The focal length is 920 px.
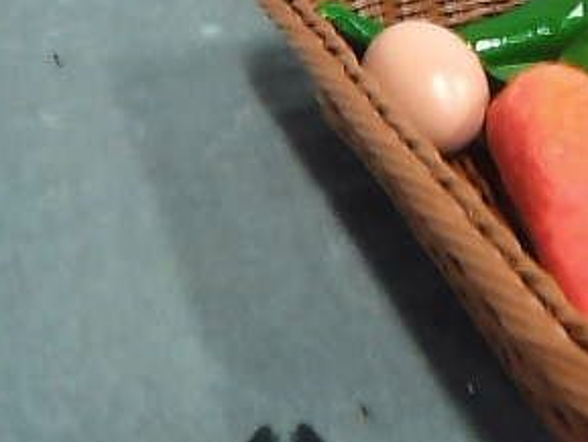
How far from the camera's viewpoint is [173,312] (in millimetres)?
303

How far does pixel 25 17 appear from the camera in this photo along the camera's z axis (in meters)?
0.495

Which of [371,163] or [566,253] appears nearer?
[566,253]

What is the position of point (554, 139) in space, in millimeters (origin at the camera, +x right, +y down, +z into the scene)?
(84, -26, 298)

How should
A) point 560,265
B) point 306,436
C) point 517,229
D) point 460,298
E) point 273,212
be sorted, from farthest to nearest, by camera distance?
point 273,212 → point 517,229 → point 460,298 → point 560,265 → point 306,436

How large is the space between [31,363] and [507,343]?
5.67 inches

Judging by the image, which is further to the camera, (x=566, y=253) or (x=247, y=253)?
(x=247, y=253)

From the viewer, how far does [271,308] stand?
0.998 feet

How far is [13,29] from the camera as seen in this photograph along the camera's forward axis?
19.01 inches

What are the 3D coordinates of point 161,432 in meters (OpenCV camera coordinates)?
(-0.038, 0.060, 0.262)

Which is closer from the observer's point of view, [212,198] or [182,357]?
[182,357]

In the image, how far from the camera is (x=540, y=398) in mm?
244

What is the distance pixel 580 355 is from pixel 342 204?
166mm

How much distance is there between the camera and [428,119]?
13.02 inches

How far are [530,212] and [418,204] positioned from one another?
2.10 inches

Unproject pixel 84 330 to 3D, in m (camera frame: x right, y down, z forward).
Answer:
(-0.068, 0.036, 0.297)

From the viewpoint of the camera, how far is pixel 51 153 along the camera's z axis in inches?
15.04

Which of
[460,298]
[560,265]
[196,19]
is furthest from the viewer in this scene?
[196,19]

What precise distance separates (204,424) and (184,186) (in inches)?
4.85

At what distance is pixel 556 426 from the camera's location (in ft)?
0.793

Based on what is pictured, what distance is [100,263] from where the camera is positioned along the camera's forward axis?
32.4 cm

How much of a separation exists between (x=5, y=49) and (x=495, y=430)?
12.56 inches
